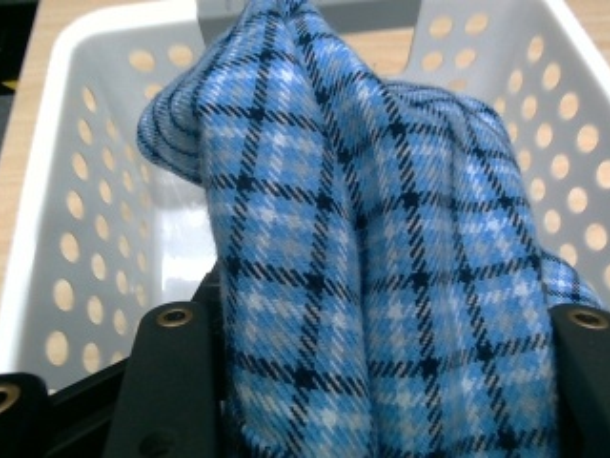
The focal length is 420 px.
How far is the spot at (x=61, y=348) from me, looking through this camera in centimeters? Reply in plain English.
It's 10.7 cm away.
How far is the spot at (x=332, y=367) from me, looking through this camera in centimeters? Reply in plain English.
It's 5.5 cm away.
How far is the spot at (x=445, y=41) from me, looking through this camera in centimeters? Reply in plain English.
It's 16.0 cm away.
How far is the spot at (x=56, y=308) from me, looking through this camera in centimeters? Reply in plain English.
It's 10.8 cm away.
